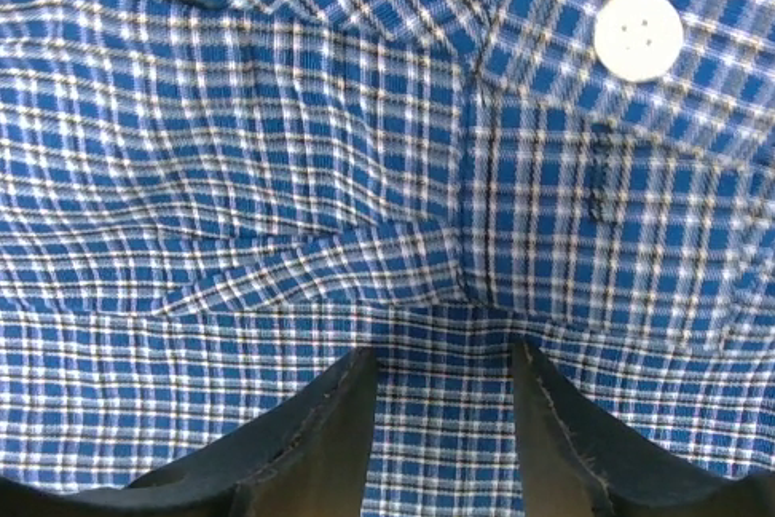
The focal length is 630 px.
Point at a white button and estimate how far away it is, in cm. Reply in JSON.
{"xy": [638, 34], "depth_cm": 13.1}
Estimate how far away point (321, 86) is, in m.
0.14
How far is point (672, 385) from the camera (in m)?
0.16
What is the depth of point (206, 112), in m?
0.14
